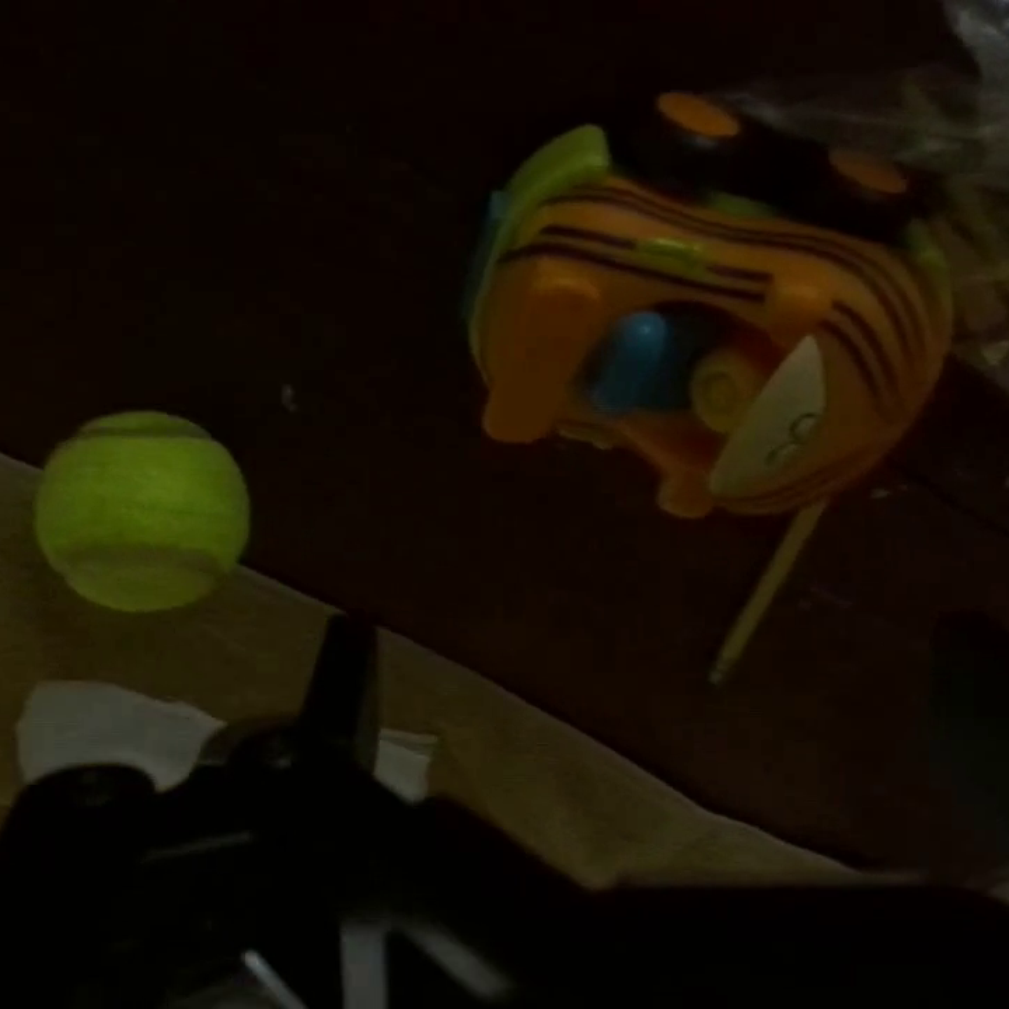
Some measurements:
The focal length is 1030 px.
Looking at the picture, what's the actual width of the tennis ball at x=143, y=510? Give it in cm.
6.0 cm
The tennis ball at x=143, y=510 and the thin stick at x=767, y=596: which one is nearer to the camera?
the tennis ball
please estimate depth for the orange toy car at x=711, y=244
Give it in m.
0.227 m
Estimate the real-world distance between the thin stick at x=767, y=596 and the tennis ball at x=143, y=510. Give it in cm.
21.5 cm
